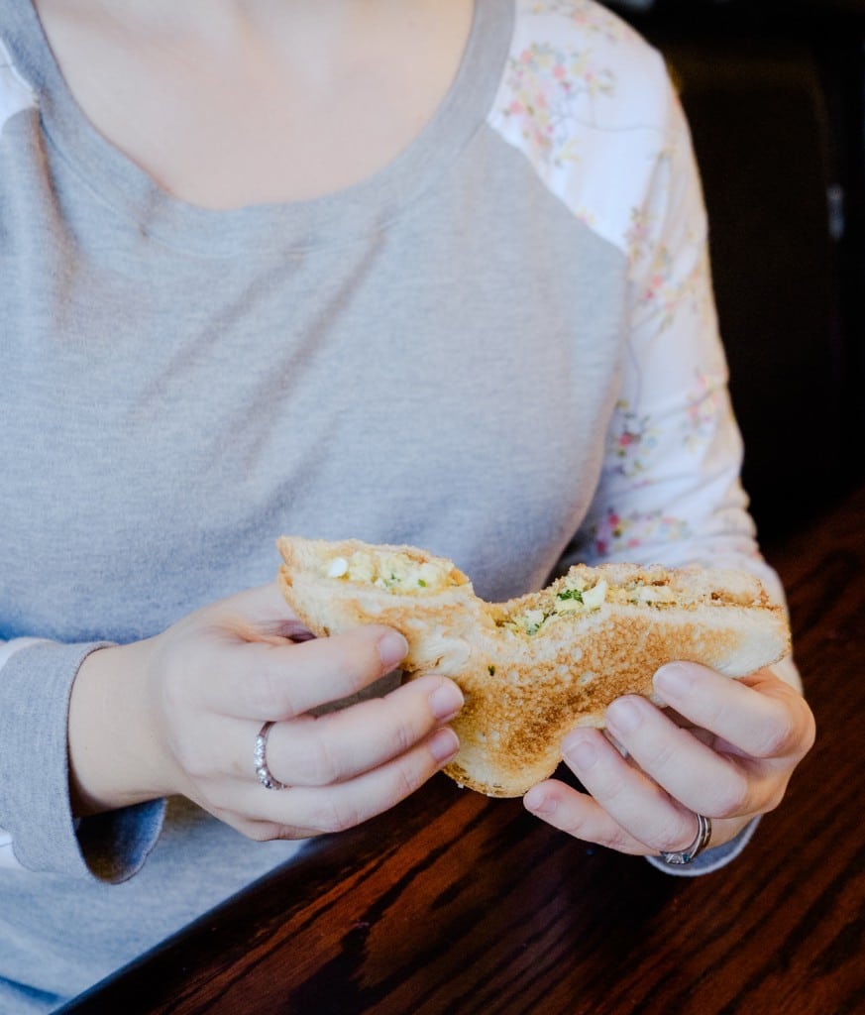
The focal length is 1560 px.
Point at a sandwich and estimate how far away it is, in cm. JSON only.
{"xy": [532, 641], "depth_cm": 44.6}
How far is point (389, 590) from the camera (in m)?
0.431
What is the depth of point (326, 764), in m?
0.410
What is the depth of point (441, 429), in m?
0.553
